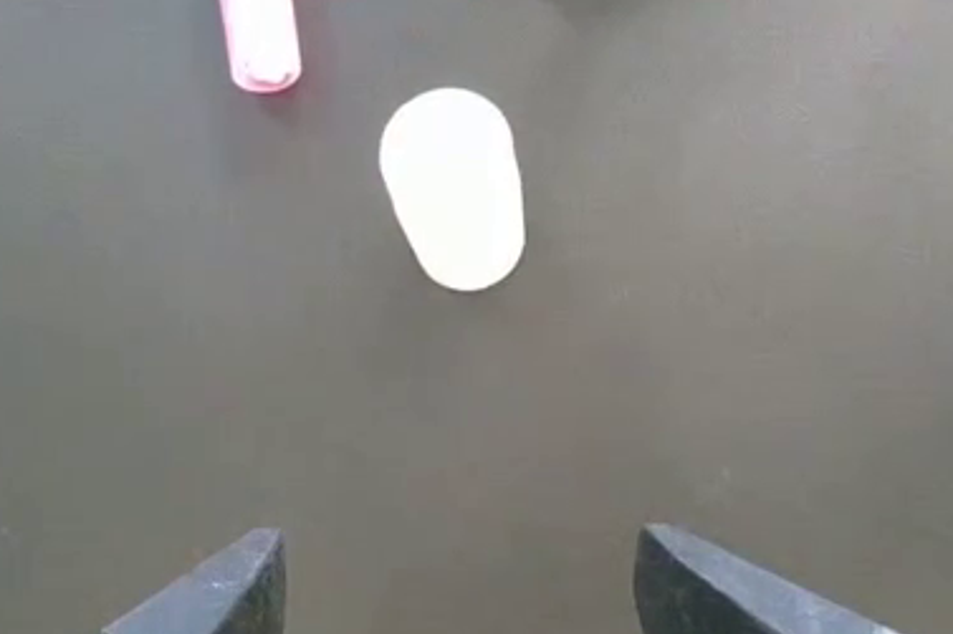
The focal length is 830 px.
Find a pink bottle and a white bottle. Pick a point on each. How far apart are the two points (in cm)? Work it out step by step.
Pink bottle: at (259, 36), depth ≈ 25.7 cm
White bottle: at (456, 185), depth ≈ 19.3 cm
Offset in the image plane ≈ 8.8 cm
Depth offset = 25.7 - 19.3 = 6.4 cm
Distance = √(offset in the image plane² + depth offset²) = √(8.8² + 6.4²) = 10.9 cm
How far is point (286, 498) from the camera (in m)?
0.251
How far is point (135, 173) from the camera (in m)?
0.278
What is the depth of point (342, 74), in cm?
26.9
